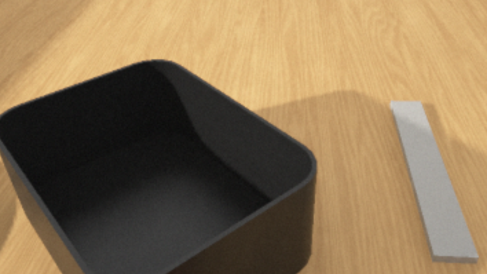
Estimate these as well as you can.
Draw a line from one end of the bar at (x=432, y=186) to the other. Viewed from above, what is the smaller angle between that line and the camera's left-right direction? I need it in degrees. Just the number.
84
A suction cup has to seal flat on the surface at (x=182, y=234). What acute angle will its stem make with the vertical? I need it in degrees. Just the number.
0
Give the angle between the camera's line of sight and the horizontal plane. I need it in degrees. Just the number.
37
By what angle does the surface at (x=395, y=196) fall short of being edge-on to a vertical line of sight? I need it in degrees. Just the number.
90
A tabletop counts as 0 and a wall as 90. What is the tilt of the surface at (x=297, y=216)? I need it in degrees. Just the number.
90
